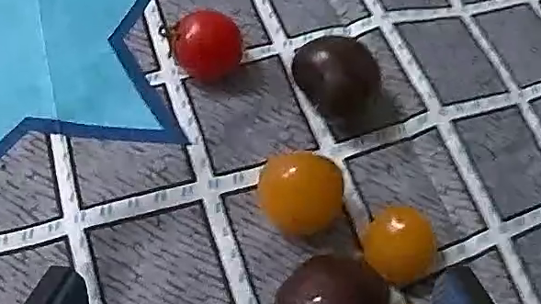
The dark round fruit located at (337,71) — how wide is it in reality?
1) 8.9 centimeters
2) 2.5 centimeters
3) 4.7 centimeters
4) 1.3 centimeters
2
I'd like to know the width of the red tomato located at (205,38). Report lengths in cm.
2.1 centimeters
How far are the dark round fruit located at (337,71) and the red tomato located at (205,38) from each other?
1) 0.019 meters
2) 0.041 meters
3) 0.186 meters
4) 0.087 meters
2
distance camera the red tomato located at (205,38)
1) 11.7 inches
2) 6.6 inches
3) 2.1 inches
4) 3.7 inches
2
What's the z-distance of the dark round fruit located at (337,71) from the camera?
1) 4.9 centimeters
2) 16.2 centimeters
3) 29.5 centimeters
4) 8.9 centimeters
2
